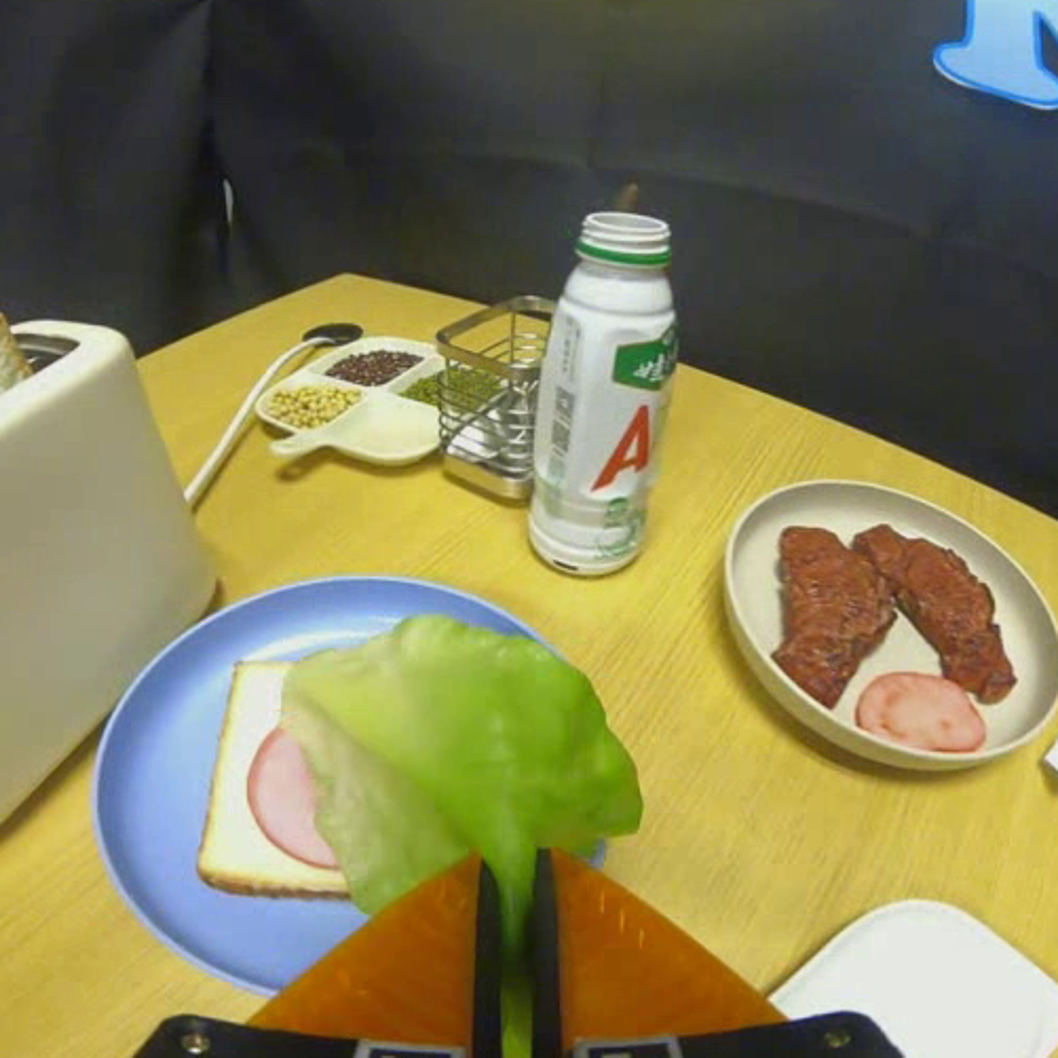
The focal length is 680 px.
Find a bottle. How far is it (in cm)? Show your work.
Pixel: (600, 404)
Edge pixels: (539, 381), (666, 405)
Size in the image = √((666 - 539)² + (405 - 381)²) = 129 px
Physical size ≈ 6.4 cm
Distance = focal length · physical size / size in the image = 680 · 6.4 / 129 = 33.7 cm
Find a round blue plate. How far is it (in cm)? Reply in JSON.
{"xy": [254, 942], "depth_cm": 21.6}
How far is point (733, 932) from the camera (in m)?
0.23
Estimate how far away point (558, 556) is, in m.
0.39
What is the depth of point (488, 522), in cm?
42.7
